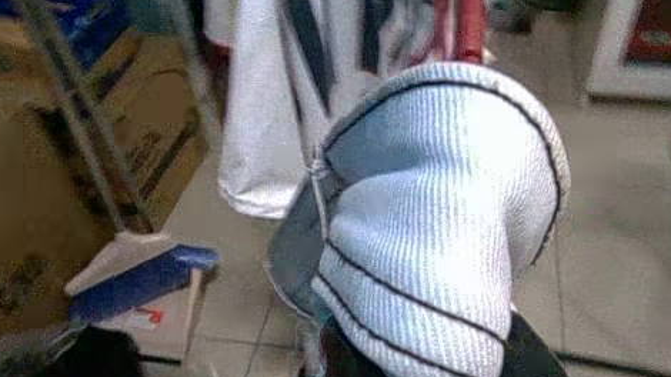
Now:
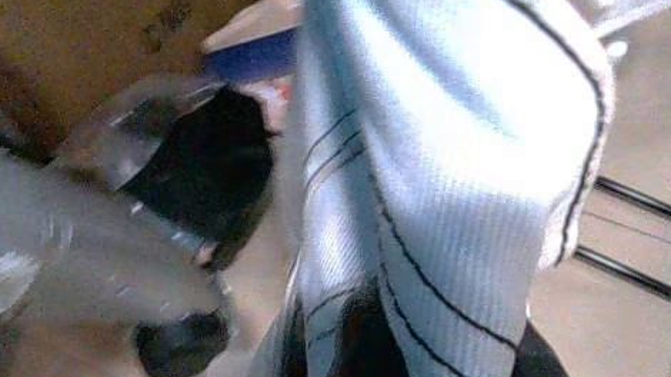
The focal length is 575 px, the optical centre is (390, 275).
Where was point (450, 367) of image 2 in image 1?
moved
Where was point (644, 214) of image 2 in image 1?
hidden
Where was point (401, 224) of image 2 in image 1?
moved
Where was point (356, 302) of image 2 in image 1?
on the gripper
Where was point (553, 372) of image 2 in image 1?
on the gripper
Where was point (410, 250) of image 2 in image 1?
moved
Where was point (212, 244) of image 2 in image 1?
out of view
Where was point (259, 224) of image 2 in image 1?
out of view
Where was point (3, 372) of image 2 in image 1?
out of view
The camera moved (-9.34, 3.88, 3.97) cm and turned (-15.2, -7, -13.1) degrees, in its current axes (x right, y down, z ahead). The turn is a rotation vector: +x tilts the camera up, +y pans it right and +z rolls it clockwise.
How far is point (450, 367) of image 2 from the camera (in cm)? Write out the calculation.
Same point in image 1: it moved, so can't triangulate
Estimated depth ≈ 6.1 cm
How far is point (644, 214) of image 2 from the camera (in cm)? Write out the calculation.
Same point in image 1: hidden, so can't triangulate
Estimated depth ≈ 91.9 cm
